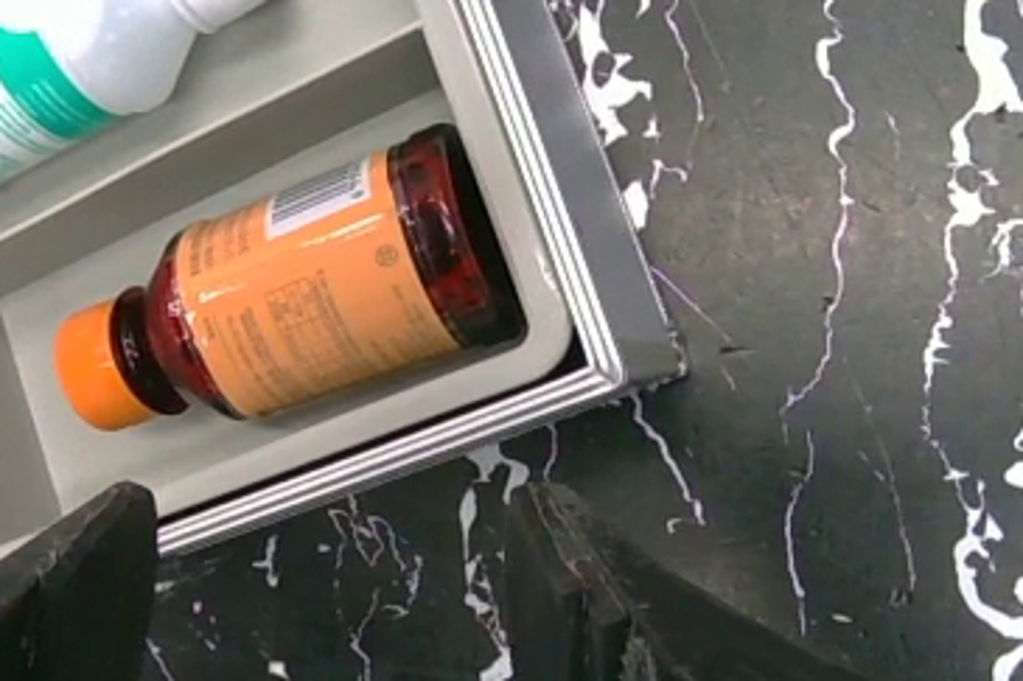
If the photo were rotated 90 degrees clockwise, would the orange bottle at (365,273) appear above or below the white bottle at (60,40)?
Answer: below
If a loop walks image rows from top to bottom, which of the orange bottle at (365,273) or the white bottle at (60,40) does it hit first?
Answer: the white bottle
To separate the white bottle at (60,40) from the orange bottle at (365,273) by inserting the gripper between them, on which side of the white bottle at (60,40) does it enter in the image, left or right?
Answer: right
